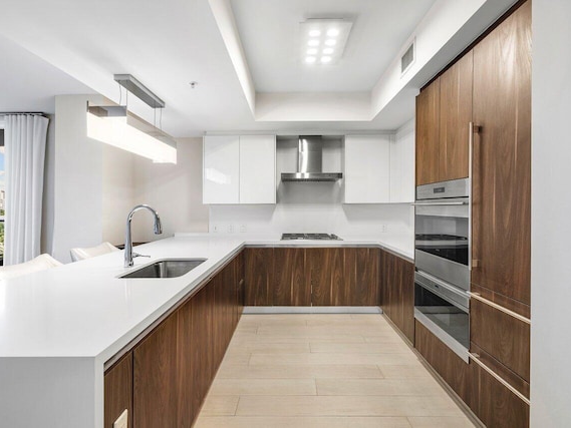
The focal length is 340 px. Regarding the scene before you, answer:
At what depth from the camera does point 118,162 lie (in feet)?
13.6

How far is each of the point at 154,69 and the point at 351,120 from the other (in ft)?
6.92

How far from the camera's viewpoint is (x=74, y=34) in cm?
187

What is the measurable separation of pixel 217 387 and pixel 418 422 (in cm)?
126

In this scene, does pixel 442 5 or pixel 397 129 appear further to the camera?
pixel 397 129

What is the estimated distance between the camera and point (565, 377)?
1.09 m

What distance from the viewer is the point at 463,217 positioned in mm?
1918

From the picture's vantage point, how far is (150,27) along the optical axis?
1801mm

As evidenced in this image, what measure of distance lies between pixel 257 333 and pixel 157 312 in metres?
2.19

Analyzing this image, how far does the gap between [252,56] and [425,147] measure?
1594mm

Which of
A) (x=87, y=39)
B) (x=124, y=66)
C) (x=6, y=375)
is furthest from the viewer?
(x=124, y=66)

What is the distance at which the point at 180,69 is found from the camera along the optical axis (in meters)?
2.37

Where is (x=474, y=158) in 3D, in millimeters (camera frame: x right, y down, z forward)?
(1019, -298, 1813)

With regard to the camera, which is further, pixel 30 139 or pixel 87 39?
pixel 30 139

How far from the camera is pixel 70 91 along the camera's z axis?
3665mm

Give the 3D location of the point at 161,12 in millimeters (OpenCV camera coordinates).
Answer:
(-611, -990, 1654)

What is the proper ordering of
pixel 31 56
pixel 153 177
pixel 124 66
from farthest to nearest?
pixel 153 177
pixel 31 56
pixel 124 66

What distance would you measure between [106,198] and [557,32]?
403 cm

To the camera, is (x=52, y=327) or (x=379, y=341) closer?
(x=52, y=327)

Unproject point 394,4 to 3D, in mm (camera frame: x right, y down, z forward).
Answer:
(689, -1321, 2116)

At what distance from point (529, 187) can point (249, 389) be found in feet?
6.45

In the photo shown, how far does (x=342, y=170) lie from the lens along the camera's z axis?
4298 millimetres

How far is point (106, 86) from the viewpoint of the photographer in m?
2.69
